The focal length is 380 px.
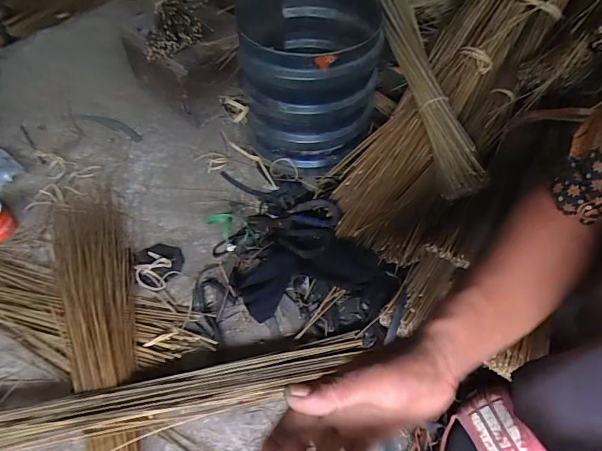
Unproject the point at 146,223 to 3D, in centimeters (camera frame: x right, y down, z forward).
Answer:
(-30.3, -0.3, 75.5)

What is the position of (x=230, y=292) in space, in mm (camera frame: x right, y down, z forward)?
(-121, 115, 663)

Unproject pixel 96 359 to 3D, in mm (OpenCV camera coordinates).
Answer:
(-302, 198, 568)

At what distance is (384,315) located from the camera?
59.3 cm

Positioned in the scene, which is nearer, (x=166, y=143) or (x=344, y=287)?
(x=344, y=287)

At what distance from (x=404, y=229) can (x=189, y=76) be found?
0.537 m

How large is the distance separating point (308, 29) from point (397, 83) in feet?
1.256

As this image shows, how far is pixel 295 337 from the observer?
0.614m

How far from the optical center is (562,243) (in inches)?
13.31

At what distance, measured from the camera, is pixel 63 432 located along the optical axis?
19.64 inches

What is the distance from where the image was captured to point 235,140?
0.897 meters

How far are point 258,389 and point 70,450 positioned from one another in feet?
0.859

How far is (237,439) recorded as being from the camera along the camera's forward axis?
0.531 meters

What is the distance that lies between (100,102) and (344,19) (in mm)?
611

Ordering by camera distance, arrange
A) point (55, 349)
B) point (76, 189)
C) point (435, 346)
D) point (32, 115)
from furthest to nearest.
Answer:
point (32, 115) → point (76, 189) → point (55, 349) → point (435, 346)

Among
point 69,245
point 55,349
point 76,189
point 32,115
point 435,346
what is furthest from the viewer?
point 32,115

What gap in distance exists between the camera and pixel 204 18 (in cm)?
76.7

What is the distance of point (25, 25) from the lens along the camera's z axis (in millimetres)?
1151

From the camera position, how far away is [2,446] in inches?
18.96

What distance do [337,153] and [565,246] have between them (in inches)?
18.77

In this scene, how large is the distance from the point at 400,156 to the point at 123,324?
54.6 centimetres

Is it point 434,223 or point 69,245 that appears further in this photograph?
point 69,245

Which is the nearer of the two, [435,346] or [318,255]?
[435,346]
